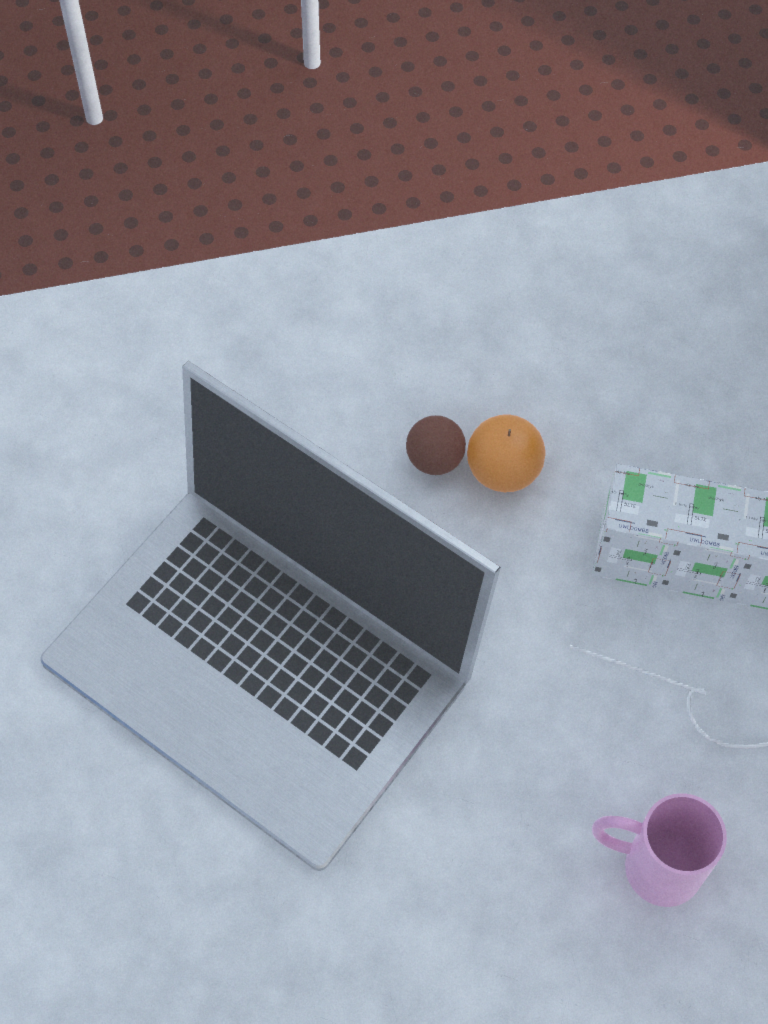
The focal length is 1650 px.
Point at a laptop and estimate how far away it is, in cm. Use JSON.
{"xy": [281, 628], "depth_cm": 149.2}
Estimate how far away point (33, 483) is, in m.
1.57
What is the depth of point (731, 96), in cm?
278.1
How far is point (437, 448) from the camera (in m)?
1.53
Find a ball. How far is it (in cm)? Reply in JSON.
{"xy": [435, 445], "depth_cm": 153.5}
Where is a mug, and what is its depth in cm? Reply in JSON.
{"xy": [674, 841], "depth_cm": 141.5}
